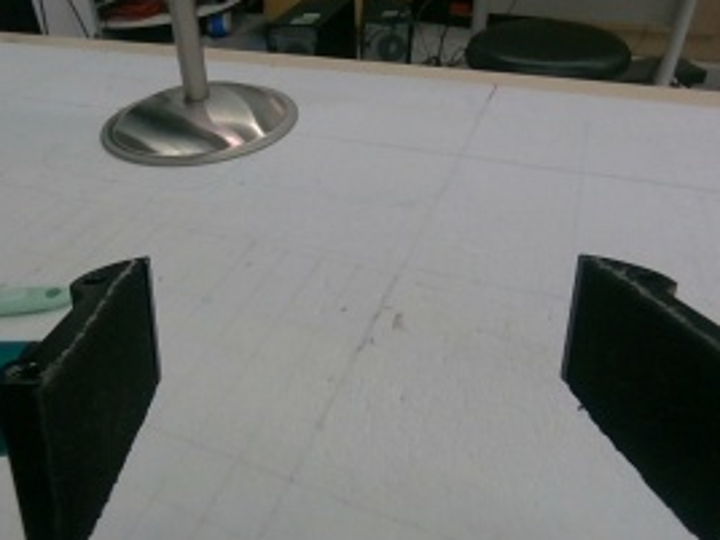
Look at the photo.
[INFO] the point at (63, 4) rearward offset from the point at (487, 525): 1.982 m
